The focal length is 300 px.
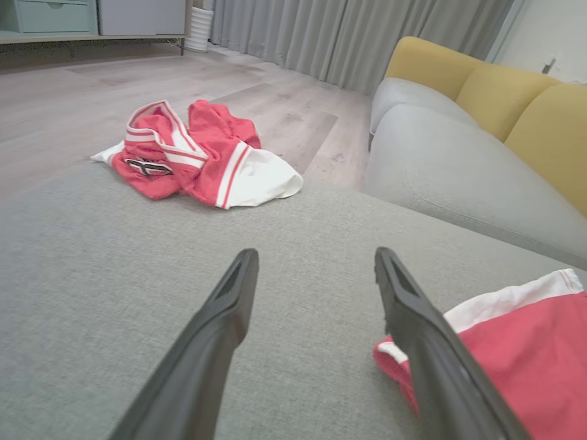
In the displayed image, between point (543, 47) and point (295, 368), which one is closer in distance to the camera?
point (295, 368)

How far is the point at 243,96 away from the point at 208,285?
211.4 cm

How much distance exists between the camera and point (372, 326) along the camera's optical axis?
0.239m

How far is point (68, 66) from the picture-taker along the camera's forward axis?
1795mm

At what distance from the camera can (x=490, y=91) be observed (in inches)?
70.79

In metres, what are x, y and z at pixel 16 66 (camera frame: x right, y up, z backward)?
(-1.447, 0.806, -1.617)

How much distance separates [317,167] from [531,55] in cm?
206.2

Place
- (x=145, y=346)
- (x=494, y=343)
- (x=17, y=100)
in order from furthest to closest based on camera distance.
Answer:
(x=17, y=100) > (x=494, y=343) > (x=145, y=346)

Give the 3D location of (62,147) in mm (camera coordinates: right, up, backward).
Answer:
(-812, 255, -1099)

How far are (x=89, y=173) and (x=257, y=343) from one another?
0.292 metres

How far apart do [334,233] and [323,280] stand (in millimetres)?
81

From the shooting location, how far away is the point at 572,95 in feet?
3.546

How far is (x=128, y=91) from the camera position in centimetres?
169.0

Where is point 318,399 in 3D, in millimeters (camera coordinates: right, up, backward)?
(16, -117, -187)

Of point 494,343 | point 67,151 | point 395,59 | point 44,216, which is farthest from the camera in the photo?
point 395,59

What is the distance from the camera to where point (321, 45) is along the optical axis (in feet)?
11.243

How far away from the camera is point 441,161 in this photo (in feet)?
2.490

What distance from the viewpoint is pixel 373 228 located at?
0.364 metres

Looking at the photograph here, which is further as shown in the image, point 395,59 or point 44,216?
point 395,59

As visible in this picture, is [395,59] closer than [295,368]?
No

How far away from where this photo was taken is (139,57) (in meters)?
2.335

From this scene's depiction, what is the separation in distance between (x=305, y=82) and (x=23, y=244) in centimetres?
326.6

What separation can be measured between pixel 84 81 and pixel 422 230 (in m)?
1.956
